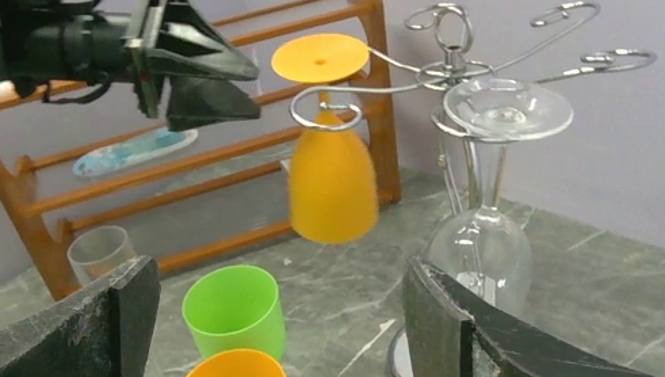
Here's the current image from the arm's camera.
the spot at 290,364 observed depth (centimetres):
63.6
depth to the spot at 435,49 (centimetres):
81.2
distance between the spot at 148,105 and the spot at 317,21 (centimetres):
29.2
